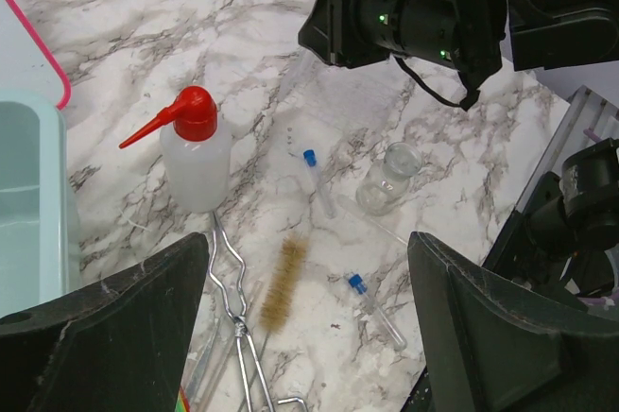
1. If the photo were flipped horizontally, which side would the teal bin near (1, 214) be on, left or right?
A. right
B. left
A
2. If the picture loses rows of pixels from its bottom, does the bottle near (383, 189) outlast the blue cap near (354, 280)?
A. yes
B. no
A
3. To centre the teal bin near (1, 214) in the photo, should the teal bin near (1, 214) be slid left or right, as seen from the camera?
A. left
B. right
B
